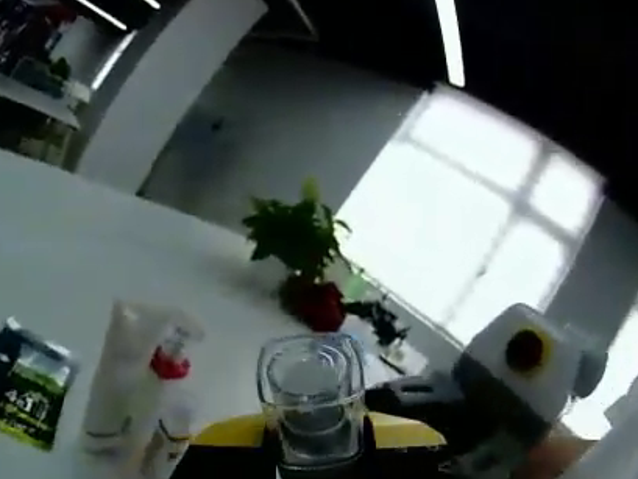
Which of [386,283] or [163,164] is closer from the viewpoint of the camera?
[386,283]

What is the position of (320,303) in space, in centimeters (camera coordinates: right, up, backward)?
(0.6, -21.0, -107.6)

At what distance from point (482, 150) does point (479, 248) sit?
2.582 ft

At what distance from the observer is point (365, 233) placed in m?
2.503

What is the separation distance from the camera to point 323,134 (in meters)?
2.774

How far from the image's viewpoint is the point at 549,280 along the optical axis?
1.917 meters

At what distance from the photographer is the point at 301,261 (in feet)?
3.362

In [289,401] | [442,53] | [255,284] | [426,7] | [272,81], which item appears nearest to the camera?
[289,401]

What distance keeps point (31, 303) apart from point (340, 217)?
2.348 m

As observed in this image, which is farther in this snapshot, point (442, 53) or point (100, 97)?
point (442, 53)

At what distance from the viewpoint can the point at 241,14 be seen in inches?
93.59

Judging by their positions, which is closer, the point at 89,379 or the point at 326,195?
the point at 89,379

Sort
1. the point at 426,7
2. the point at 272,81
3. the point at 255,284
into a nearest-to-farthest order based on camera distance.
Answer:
the point at 255,284 < the point at 426,7 < the point at 272,81

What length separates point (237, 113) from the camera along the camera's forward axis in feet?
10.193

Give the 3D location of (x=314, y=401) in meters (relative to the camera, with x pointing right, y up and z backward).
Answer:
(-0.001, -0.045, -0.084)

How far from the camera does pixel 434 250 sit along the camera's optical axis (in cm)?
229.7

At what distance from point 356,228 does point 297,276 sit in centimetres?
142.1

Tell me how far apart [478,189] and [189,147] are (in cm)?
277.7

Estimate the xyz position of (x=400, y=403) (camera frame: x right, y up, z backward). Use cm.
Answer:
(4.2, -8.2, -14.9)

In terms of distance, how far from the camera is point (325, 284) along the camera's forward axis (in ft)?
3.716

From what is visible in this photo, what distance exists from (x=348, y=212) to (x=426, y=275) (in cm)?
77.0

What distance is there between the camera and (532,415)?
0.132 m

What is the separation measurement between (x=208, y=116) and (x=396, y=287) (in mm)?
2571
